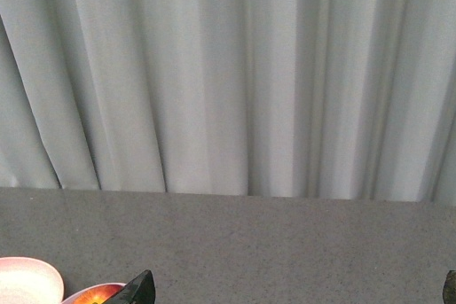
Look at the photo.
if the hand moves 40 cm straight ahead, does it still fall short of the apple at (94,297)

No.

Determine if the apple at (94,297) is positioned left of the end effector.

Yes.

